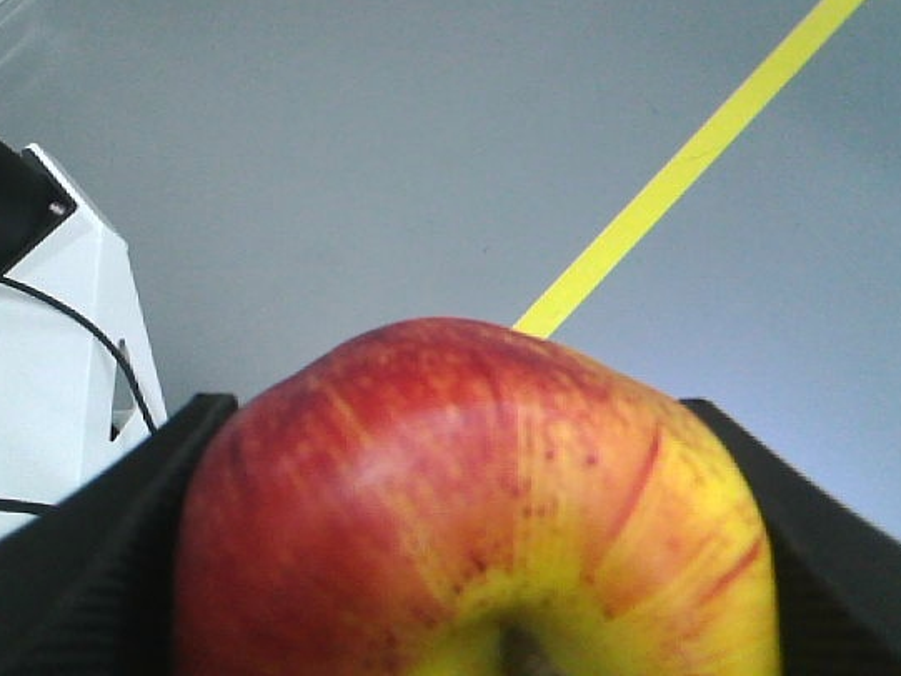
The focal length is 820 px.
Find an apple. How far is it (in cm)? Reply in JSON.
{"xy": [453, 500], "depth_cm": 8.3}
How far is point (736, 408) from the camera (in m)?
1.074
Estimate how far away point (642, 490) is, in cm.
8.7
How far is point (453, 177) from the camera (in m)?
1.433
